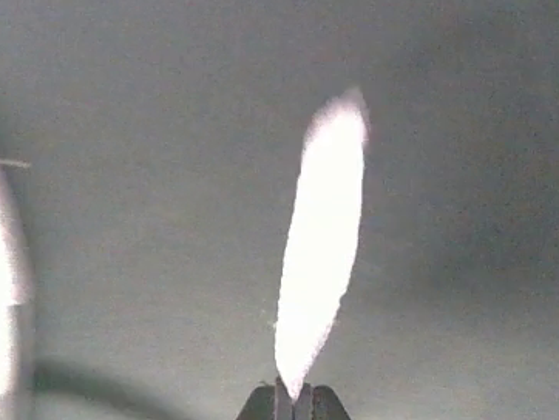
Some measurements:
(1) Distance from camera to the spot at (x=443, y=238): does it exceed 70 millimeters?
Solution: yes
(2) how far away is the spot at (x=186, y=125) from the camera in this shot
Solution: 181 millimeters
(3) Please determine how far apart the spot at (x=396, y=372) and the spot at (x=186, y=125) are.
Solution: 92 millimeters
(4) Measure the spot at (x=315, y=108) to the spot at (x=443, y=238), straight line.
Solution: 49 millimeters
(5) Could you estimate how far the spot at (x=315, y=108) is from the camera?
Solution: 167 millimeters
(6) So how far away from us is the spot at (x=396, y=372) in this picture?
Solution: 159 millimeters
(7) What is the depth value of the spot at (x=246, y=192)?
Solution: 174 millimeters
